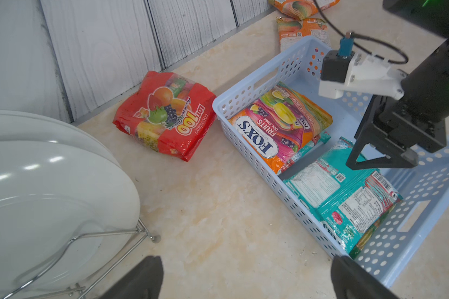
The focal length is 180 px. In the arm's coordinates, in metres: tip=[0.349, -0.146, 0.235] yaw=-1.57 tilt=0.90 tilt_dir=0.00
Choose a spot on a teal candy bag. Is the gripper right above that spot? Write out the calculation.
Teal candy bag: at (346, 196)
Where the gripper would land: (241, 250)
Error right in the image ≈ 0.156 m
Error up in the image ≈ 0.068 m
Image right, in the arm's axes = (cos(yaw), sin(yaw)) = (cos(-1.57), sin(-1.57)) = (0.001, -1.000)
Image up, in the arm's axes = (-sin(yaw), cos(yaw)) = (1.000, 0.001)
Move = error right × image right + error up × image up = 0.156 × (0.001, -1.000) + 0.068 × (1.000, 0.001) = (0.068, -0.156) m
Goal = tip + move = (0.349, -0.146) + (0.068, -0.156) = (0.417, -0.302) m
Distance to move = √(0.068² + (-0.156)²) = 0.170 m
Lined up (within 0.02 m)? 0.170 ≥ 0.02, so no
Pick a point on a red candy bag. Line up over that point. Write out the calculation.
Red candy bag: at (166, 115)
Where the gripper would land: (241, 250)
Error right in the image ≈ -0.134 m
Error up in the image ≈ 0.207 m
Image right, in the arm's axes = (cos(yaw), sin(yaw)) = (cos(-1.57), sin(-1.57)) = (0.001, -1.000)
Image up, in the arm's axes = (-sin(yaw), cos(yaw)) = (1.000, 0.001)
Move = error right × image right + error up × image up = -0.134 × (0.001, -1.000) + 0.207 × (1.000, 0.001) = (0.207, 0.134) m
Goal = tip + move = (0.349, -0.146) + (0.207, 0.134) = (0.556, -0.012) m
Distance to move = √(0.207² + 0.134²) = 0.247 m
Lined up before the move (within 0.02 m)? 0.247 ≥ 0.02, so no
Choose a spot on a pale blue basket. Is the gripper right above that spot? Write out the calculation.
Pale blue basket: at (432, 183)
Where the gripper would land: (241, 250)
Error right in the image ≈ 0.298 m
Error up in the image ≈ 0.090 m
Image right, in the arm's axes = (cos(yaw), sin(yaw)) = (cos(-1.57), sin(-1.57)) = (0.001, -1.000)
Image up, in the arm's axes = (-sin(yaw), cos(yaw)) = (1.000, 0.001)
Move = error right × image right + error up × image up = 0.298 × (0.001, -1.000) + 0.090 × (1.000, 0.001) = (0.090, -0.298) m
Goal = tip + move = (0.349, -0.146) + (0.090, -0.298) = (0.439, -0.444) m
Distance to move = √(0.090² + (-0.298)²) = 0.311 m
Lined up (within 0.02 m)? 0.311 ≥ 0.02, so no
